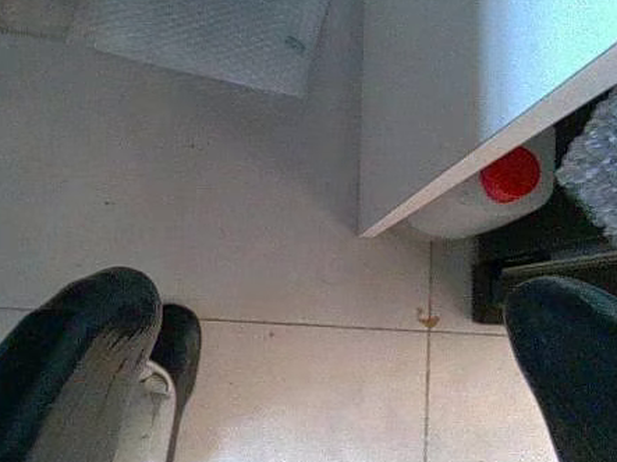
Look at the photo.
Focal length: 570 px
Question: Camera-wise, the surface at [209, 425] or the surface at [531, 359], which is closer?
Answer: The surface at [531, 359]

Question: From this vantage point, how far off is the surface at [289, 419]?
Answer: 0.648 metres

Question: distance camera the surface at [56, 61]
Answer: 0.653 metres

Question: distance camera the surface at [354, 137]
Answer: 0.685 metres

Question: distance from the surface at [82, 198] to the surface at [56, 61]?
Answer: 0.167 metres

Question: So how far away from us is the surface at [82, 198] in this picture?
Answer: 0.640 metres

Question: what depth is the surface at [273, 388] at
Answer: 0.649 metres

